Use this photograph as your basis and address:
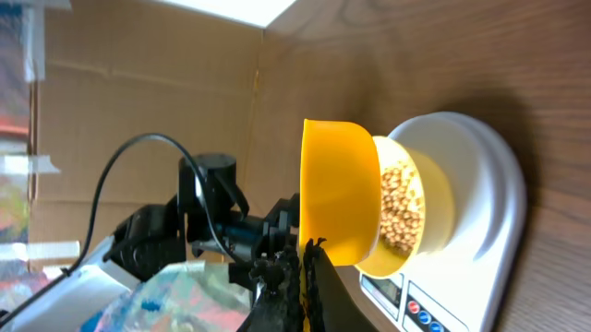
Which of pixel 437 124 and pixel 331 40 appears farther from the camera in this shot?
pixel 331 40

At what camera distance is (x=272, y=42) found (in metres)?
0.844

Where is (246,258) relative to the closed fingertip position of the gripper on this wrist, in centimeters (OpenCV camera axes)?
(-5.5, 7.7, 26.0)

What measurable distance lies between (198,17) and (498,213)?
92.3cm

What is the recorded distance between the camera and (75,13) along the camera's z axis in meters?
0.791

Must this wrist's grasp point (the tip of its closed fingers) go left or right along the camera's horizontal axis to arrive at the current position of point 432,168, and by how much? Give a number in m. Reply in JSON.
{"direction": "right", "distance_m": 0.107}

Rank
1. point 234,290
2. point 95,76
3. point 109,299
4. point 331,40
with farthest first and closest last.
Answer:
point 234,290, point 95,76, point 331,40, point 109,299

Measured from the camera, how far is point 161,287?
101.1cm

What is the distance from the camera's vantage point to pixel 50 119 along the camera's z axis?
2.676 ft

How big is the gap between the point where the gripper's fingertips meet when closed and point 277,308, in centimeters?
3.2

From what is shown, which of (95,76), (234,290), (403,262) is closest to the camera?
(403,262)

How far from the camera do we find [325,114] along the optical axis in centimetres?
52.2

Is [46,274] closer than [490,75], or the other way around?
[490,75]

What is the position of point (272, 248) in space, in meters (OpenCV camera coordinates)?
(-0.022, 0.095, 0.339)

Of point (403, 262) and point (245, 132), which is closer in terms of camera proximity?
point (403, 262)

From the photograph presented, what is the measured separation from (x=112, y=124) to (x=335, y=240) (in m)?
0.939

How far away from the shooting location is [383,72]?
384 mm

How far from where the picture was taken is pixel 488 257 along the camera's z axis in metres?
0.221

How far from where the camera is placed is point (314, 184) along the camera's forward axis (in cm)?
10.6

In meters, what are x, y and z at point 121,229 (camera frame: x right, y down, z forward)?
(-0.211, 0.080, 0.366)

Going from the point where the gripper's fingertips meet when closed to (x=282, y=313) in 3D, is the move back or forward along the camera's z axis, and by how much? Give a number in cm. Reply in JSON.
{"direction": "back", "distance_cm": 3.3}

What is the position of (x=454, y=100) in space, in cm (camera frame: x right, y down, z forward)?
(15.4, -6.0, 28.4)

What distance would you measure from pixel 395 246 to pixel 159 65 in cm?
85.3

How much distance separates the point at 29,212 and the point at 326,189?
106.1 centimetres

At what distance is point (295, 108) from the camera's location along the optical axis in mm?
650

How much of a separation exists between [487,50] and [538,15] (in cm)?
4.0

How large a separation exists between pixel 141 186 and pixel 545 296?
37.06 inches
